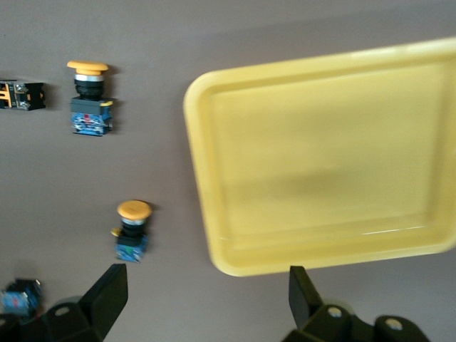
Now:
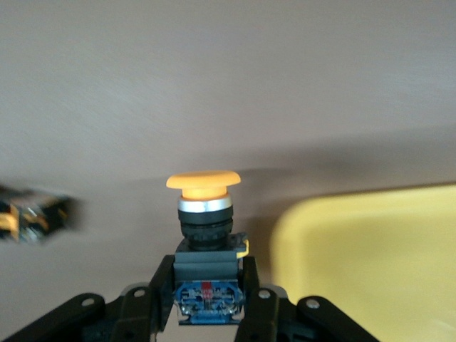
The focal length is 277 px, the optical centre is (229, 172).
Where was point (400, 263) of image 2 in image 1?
[277, 124]
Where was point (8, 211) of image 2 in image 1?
[3, 87]
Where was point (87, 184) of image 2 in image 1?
[56, 74]
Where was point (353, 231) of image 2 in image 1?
[244, 101]
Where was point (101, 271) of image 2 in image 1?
[75, 138]
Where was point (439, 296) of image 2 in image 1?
[304, 145]
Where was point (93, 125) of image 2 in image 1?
[54, 28]
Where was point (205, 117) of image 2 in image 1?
[134, 20]
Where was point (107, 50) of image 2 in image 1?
out of view
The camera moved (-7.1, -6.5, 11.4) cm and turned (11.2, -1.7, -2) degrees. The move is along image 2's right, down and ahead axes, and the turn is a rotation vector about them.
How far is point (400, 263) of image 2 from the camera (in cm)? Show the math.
In image 1: (277, 124)
Lens distortion: small
Corrected for the turn = (277, 124) rotated by (-11.2, 1.7, 2) degrees = (286, 180)
Shift in x = 286 - 400 = -114 px
Pixels from centre = 286 - 229 = 57 px
Depth = (focal length * move right - pixels from centre * move ahead) / shift = (277 * (-7.1) - 57 * 11.4) / (-114) = (-1966.7 - 649.8) / (-114) = -2616.5 / (-114) = 23.0 cm
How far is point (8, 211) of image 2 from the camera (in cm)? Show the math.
In image 1: (3, 87)
Lens distortion: small
Corrected for the turn = (3, 87) rotated by (-11.2, 1.7, 2) degrees = (27, 138)
Shift in y = 138 - 211 = -73 px
Pixels from centre = 138 - 172 = -34 px
Depth = (focal length * move down - pixels from centre * move ahead) / shift = (277 * (-6.5) - (-34) * 11.4) / (-73) = (-1800.5 - (-387.6)) / (-73) = -1412.9 / (-73) = 19.4 cm
